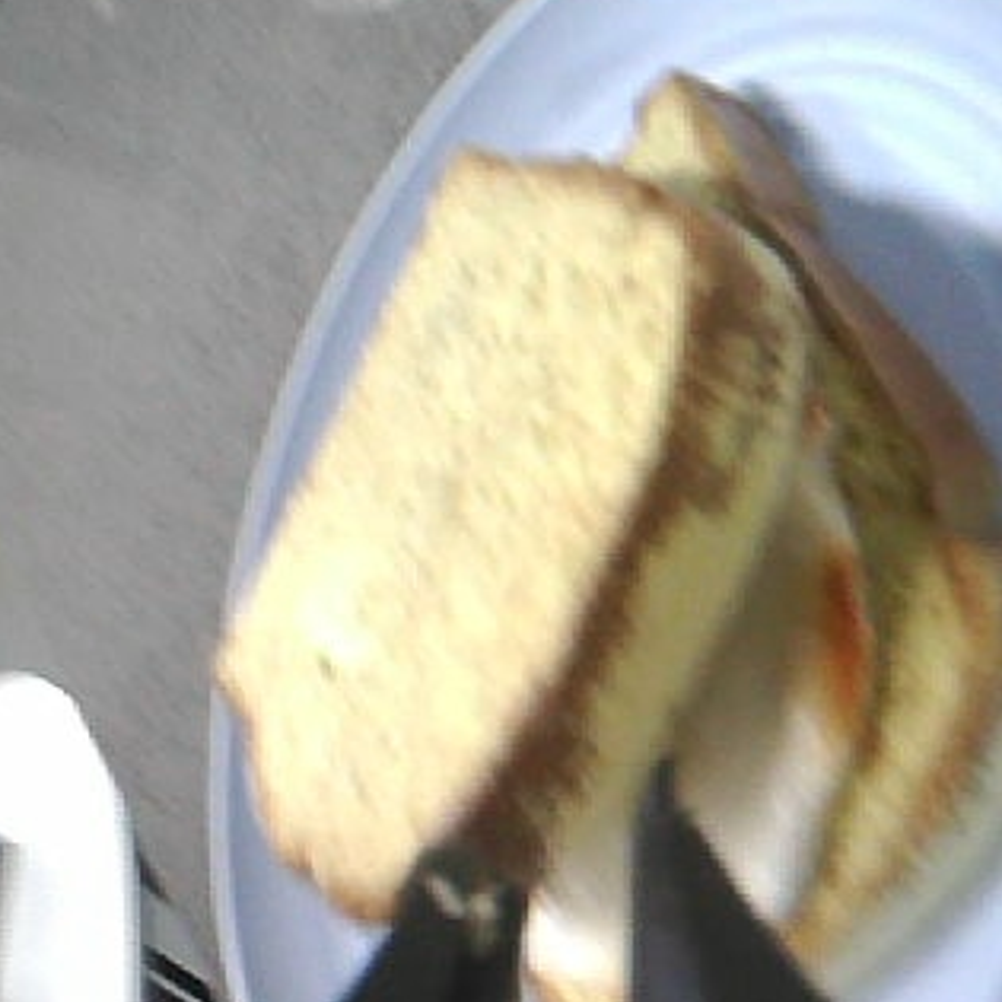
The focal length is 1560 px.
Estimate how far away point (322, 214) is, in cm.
39.7
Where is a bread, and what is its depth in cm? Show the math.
Position in the image: (466, 650)
Opposite edges: (343, 907), (680, 200)
Size in pixels = sqrt((680 - 343)**2 + (907 - 200)**2) = 783 px
Physical size ~ 10.0 cm
Depth = focal length * physical size / size in pixels = 1560 * 10.0 / 783 = 19.9 cm
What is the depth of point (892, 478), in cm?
19.5
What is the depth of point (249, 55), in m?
0.460
